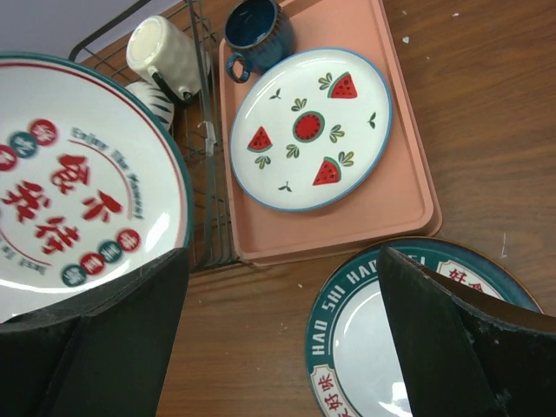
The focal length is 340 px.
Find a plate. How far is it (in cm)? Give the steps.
Position in the image: (309, 134)
Endpoints: (260, 201), (363, 57)
Span in the image = sqrt((363 - 260)^2 + (201 - 57)^2) = 177 px
Real span ≈ 20.2 cm
Depth = focal length * real span / span in the image = 340 * 20.2 / 177 = 38.8 cm
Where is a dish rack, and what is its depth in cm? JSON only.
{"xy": [195, 130], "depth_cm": 53.6}
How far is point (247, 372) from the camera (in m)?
0.409
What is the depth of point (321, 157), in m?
0.393
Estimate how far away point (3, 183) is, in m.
0.243
